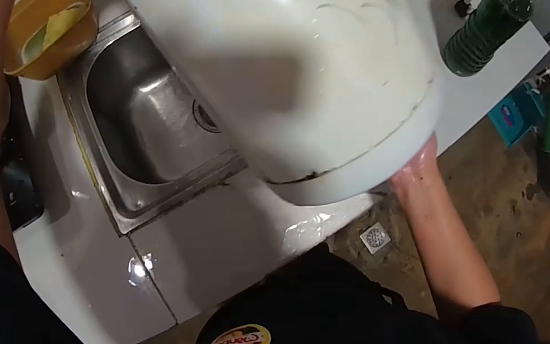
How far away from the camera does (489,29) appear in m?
0.388

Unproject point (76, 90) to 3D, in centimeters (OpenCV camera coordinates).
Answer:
(-33.8, -12.8, 50.2)

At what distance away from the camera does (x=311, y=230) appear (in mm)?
467

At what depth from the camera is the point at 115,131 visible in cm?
59.9

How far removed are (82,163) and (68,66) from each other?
187 mm

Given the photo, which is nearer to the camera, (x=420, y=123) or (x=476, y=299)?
(x=420, y=123)

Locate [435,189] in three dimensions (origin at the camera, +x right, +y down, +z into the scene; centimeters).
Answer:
(17.4, 2.4, 34.6)

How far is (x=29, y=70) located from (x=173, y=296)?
411mm

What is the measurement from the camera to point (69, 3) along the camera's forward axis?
1.617 feet

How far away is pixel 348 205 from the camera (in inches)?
18.73

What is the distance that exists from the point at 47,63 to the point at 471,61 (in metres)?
0.688

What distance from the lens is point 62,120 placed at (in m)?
0.483

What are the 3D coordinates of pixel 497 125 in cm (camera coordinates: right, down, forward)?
(106.1, -17.8, 138.2)

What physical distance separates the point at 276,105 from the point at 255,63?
0.112 ft

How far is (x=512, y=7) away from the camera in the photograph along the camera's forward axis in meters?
0.330

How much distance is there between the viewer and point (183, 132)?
680 mm

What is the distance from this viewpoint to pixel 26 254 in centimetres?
42.6

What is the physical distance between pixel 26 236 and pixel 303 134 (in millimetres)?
467

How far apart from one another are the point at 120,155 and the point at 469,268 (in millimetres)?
578
